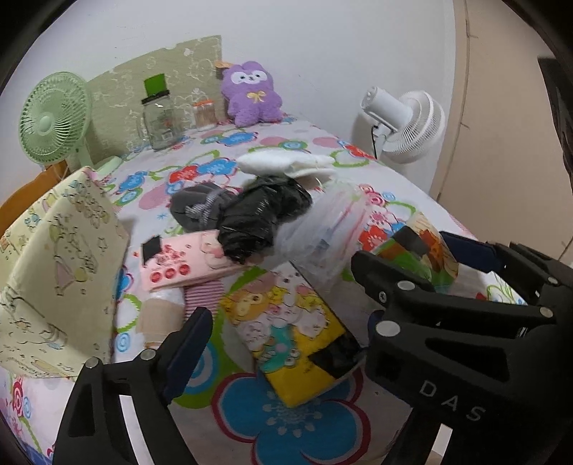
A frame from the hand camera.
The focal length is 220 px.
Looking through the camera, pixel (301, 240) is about 17.7 cm away.
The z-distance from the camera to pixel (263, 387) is 10.6 cm.
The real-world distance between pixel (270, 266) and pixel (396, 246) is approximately 9.2 cm.
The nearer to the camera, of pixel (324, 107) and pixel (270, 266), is pixel (270, 266).
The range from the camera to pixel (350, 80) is 57.9 cm.
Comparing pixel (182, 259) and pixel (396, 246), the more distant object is pixel (182, 259).
